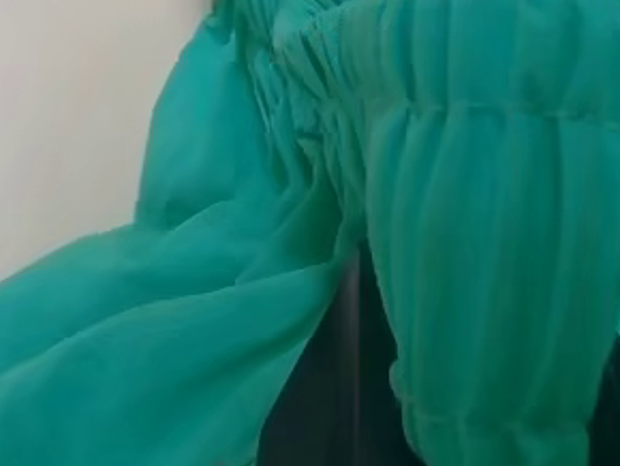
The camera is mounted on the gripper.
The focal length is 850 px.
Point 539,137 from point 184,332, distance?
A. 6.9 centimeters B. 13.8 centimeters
A.
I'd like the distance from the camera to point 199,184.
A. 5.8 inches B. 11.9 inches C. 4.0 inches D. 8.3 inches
A.
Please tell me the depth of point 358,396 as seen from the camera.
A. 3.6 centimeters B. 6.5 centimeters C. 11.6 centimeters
B.
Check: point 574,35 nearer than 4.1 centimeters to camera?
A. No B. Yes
A.
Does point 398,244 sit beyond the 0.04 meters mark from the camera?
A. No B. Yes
B.
